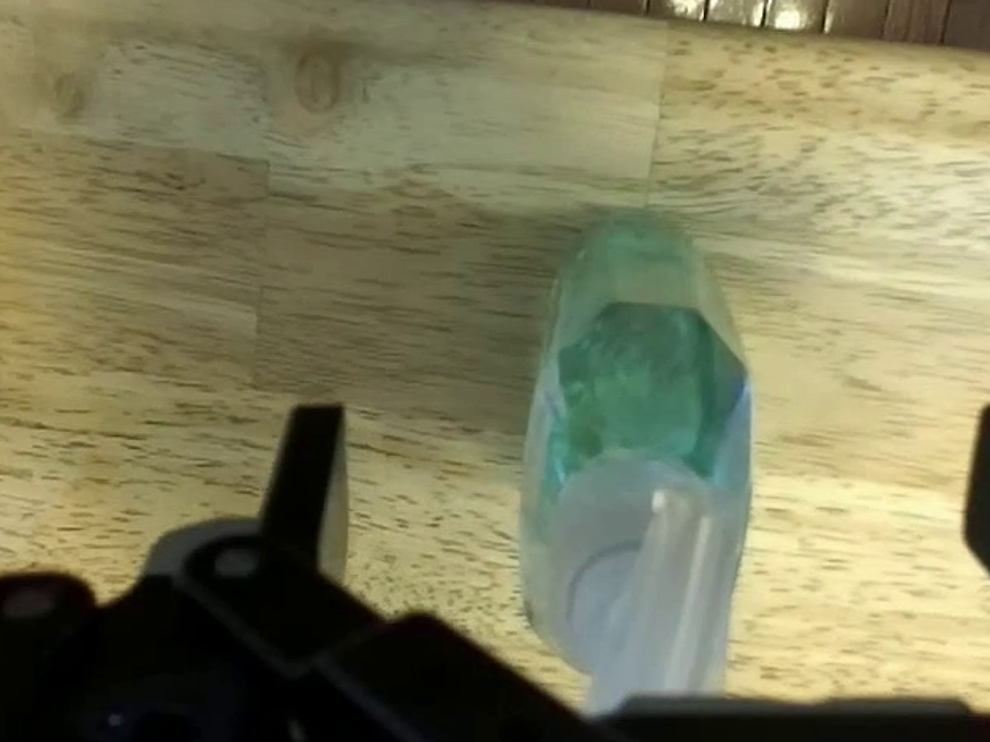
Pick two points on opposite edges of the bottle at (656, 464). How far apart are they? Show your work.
True span ≈ 3.7 cm
Edges: (524, 456), (751, 470)
Apparent span = √((751 - 524)² + (470 - 456)²) = 227 px
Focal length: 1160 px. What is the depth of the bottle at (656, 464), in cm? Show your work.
Distance from the camera = focal length × true span / apparent span = 1160 × 3.7 / 227 = 18.9 cm
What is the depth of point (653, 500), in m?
0.171
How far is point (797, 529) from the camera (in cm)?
30.8
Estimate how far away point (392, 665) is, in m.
0.092
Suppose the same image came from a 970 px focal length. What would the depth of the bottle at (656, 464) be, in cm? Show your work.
Distance from the camera = focal length × true span / apparent span = 970 × 3.7 / 227 = 15.8 cm
